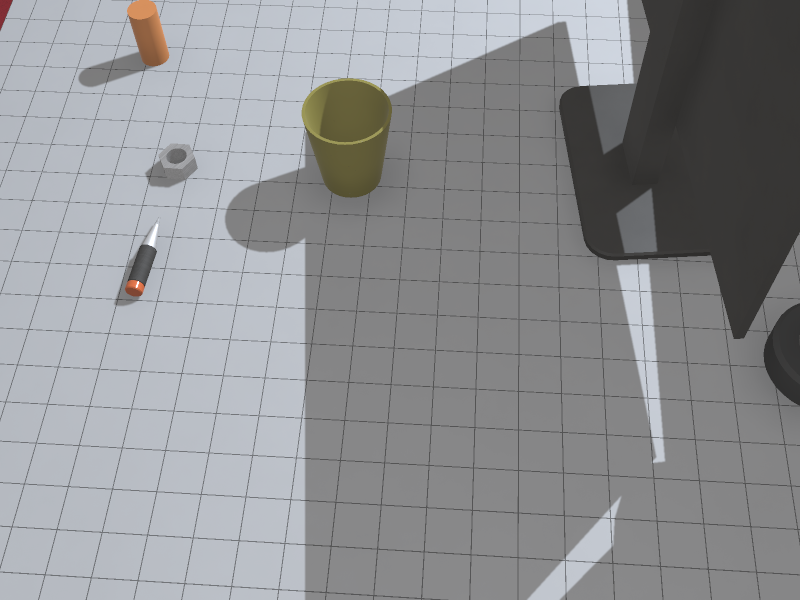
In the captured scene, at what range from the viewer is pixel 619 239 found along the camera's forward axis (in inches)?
37.07

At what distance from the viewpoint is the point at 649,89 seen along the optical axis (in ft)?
2.948

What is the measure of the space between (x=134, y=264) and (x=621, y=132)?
1.624 feet

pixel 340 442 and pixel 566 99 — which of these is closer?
pixel 340 442

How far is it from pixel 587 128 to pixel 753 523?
0.423 m

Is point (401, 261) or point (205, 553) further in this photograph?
point (401, 261)

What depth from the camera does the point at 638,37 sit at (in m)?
1.104

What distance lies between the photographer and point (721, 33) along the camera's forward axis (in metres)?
0.783

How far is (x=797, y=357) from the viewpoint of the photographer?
0.841 m

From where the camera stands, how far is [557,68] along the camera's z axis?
3.542 ft

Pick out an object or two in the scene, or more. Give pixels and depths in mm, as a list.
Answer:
- monitor (724, 138): 788 mm
- nut (175, 155): 1010 mm

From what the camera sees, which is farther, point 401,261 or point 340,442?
point 401,261

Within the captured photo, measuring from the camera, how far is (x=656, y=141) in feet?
3.039

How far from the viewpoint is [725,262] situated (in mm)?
801

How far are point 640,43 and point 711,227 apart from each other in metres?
0.347

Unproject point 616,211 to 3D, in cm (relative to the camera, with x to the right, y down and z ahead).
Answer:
(20.6, -8.4, 96.0)

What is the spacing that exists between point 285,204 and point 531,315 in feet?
0.868

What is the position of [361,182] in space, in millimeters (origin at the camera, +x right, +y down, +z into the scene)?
(-37, -113, 965)
